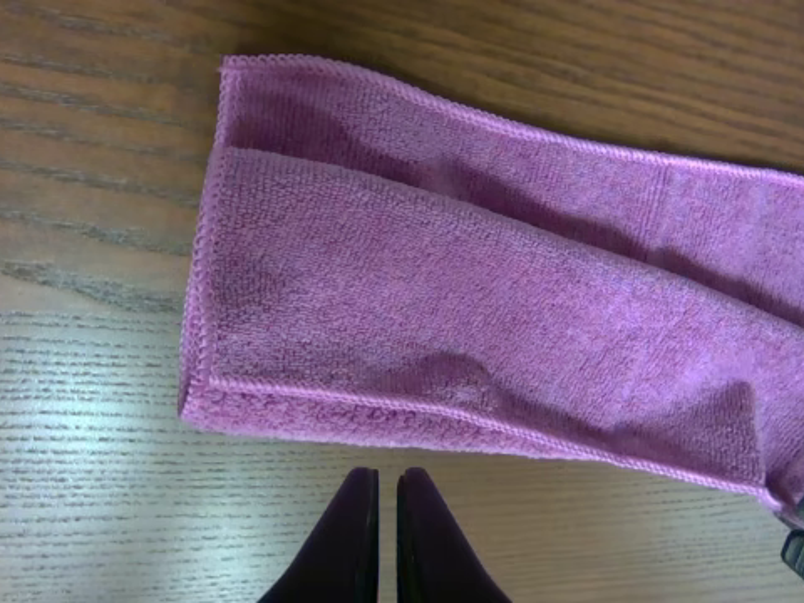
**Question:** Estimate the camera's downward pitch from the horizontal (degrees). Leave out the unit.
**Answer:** 67

